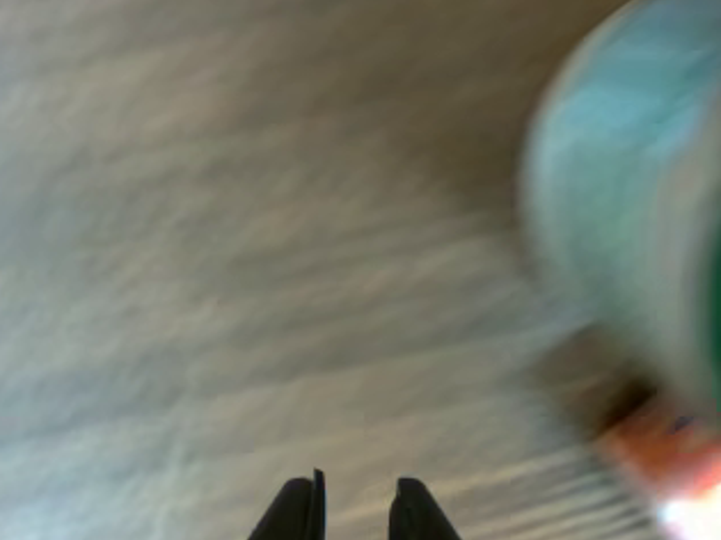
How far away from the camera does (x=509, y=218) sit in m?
0.136

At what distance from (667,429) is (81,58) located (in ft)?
0.396

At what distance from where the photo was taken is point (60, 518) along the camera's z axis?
146 mm

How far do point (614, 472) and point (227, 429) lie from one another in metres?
0.080

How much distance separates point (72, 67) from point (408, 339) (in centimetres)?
7.6

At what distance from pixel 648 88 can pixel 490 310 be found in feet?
0.190

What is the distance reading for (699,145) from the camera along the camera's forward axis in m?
0.081

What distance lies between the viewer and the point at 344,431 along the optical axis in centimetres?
14.6

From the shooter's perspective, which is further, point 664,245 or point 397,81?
point 397,81

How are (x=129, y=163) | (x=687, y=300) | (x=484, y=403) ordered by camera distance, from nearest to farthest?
(x=687, y=300), (x=129, y=163), (x=484, y=403)

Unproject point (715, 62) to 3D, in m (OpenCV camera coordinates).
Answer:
(0.041, -0.024, 0.084)

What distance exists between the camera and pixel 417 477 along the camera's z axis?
15.1 centimetres

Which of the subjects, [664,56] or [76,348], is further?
[76,348]

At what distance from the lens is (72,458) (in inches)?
5.60

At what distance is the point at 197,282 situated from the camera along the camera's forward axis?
0.134 meters

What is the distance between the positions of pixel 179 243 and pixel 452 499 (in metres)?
0.076

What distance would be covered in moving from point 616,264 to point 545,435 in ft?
0.209

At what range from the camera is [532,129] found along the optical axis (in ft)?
0.432

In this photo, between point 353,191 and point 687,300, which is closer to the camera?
point 687,300

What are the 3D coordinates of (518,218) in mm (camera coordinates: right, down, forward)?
(29, -10, 137)

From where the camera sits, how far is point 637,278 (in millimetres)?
93

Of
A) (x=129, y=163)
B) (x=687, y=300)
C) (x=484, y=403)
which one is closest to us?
(x=687, y=300)

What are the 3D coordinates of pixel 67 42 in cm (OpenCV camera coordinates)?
(-4.8, -3.7, 11.9)
